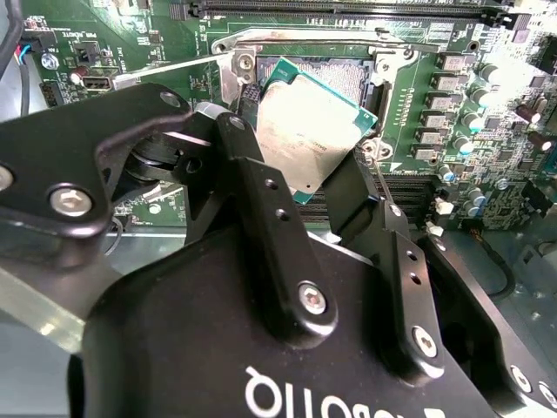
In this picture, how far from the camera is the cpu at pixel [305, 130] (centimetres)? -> Looks like 14.6 centimetres.
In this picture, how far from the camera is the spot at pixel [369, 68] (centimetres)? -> Looks like 17.6 centimetres.
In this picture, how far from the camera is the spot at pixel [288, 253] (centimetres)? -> Looks like 7.5 centimetres.
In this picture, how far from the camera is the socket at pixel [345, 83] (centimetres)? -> Looks like 18.1 centimetres.
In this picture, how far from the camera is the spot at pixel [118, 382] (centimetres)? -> Looks like 5.1 centimetres.
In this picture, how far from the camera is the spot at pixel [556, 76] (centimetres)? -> Looks like 18.2 centimetres.
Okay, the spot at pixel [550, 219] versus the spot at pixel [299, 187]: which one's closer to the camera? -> The spot at pixel [299, 187], I think.
